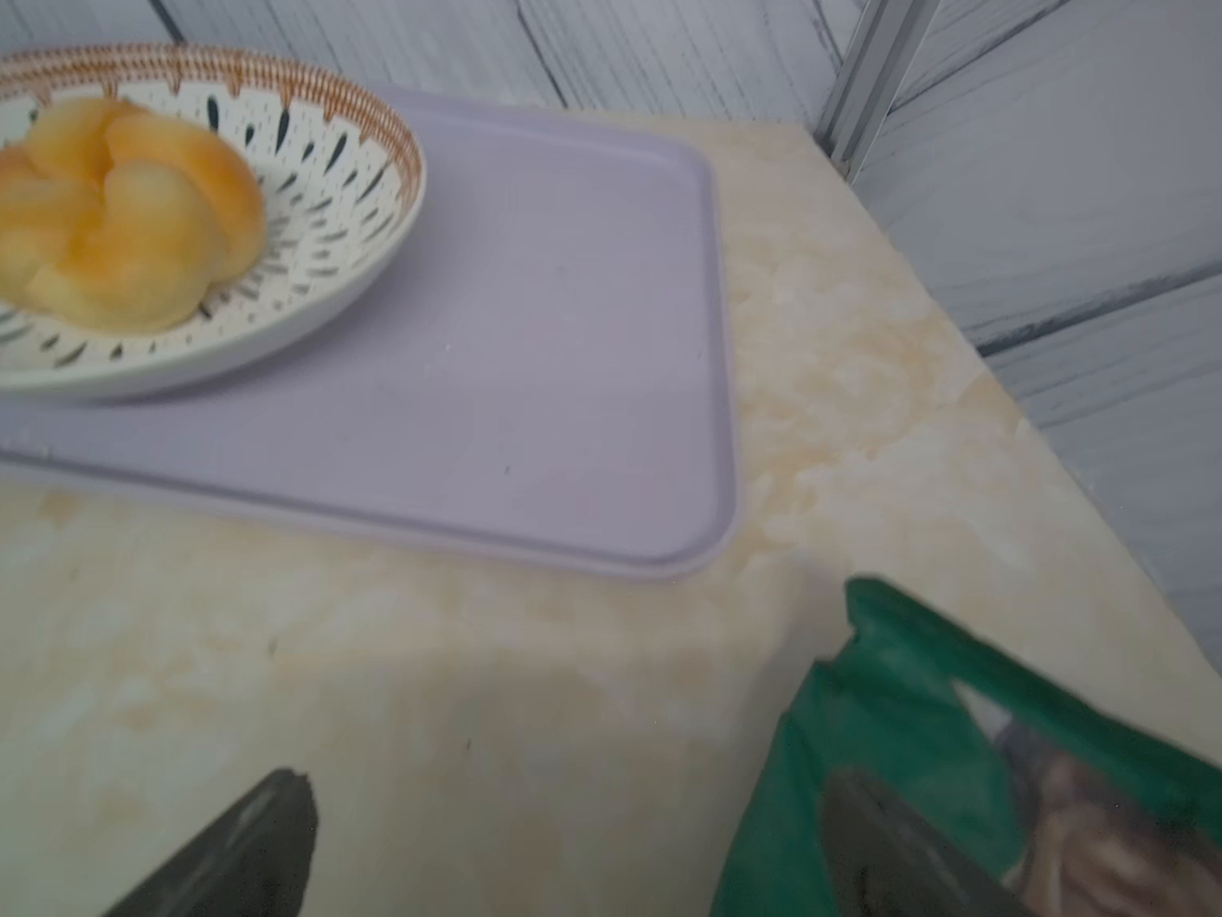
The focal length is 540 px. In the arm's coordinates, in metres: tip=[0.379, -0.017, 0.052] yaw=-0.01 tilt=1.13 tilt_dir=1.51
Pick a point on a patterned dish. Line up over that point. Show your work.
Patterned dish: pixel (324, 229)
Where the gripper would land: (554, 811)
Error right in the picture ≈ -0.099 m
Error up in the picture ≈ 0.186 m
Picture right, in the arm's axes = (cos(yaw), sin(yaw)) = (cos(-0.01), sin(-0.01)) = (1.000, -0.010)
Picture up, in the arm's axes = (-sin(yaw), cos(yaw)) = (0.010, 1.000)
Move = error right × picture right + error up × picture up = -0.099 × (1.000, -0.010) + 0.186 × (0.010, 1.000) = (-0.097, 0.187) m
Goal = tip + move = (0.379, -0.017) + (-0.097, 0.187) = (0.282, 0.170) m
Distance to move = √((-0.097)² + 0.187²) = 0.211 m
Lined up before the move (within 0.02 m)? 0.211 ≥ 0.02, so no
